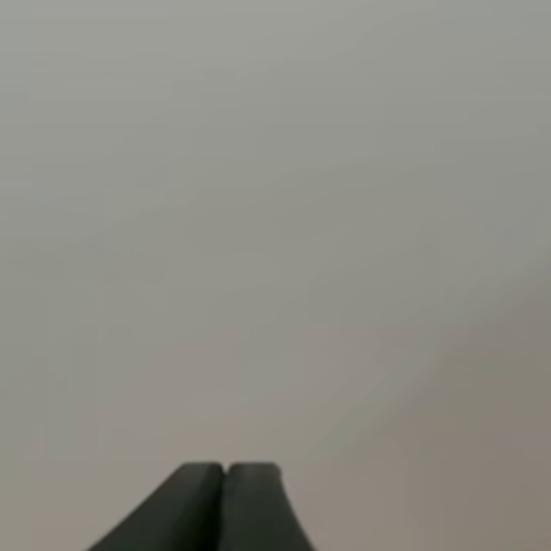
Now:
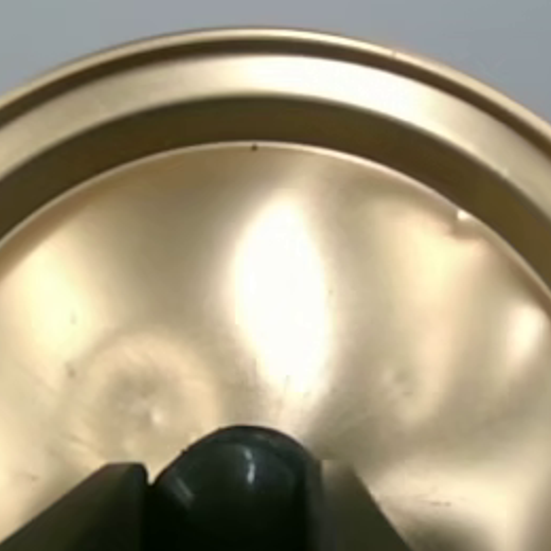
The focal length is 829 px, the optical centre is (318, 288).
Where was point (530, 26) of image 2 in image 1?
out of view
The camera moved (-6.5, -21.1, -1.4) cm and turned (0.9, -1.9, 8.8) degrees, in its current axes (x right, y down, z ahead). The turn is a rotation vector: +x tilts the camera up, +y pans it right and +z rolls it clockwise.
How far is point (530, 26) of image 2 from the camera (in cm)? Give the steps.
In image 1: out of view, so can't triangulate
Depth by eye ≈ 36.1 cm
